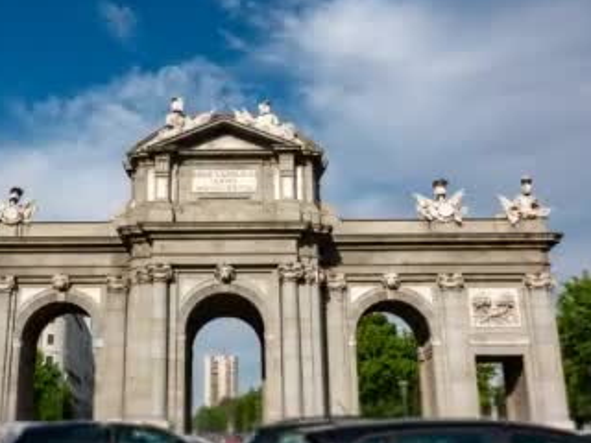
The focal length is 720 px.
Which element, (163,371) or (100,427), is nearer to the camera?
(100,427)

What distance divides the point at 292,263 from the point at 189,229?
469 cm

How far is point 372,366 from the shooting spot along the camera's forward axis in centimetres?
6692

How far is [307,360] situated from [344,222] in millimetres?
7256

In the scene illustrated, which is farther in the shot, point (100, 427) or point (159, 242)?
point (159, 242)

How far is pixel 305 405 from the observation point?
29276 millimetres

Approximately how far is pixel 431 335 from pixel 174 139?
1466cm

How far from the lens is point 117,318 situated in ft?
104

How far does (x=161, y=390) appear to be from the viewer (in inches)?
1149

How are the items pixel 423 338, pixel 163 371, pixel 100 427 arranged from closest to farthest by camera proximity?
pixel 100 427, pixel 163 371, pixel 423 338

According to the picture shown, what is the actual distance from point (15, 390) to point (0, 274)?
538 cm

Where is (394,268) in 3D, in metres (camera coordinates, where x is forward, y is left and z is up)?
(33.48, -4.48, -2.16)

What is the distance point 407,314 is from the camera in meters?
34.8

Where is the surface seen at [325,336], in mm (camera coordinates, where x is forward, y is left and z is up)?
(32205, -1317, -5142)

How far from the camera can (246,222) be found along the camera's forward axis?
30924 mm

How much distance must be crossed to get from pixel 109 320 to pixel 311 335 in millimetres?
9138

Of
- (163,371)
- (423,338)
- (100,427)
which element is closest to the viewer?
(100,427)

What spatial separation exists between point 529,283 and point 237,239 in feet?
44.1

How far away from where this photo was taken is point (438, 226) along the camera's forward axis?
34.4 meters

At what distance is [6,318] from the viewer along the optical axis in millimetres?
31557

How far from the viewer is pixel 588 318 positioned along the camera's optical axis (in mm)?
57330

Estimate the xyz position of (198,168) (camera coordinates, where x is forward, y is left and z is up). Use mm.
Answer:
(32836, 4493, 2428)

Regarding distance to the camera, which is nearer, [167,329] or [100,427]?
[100,427]
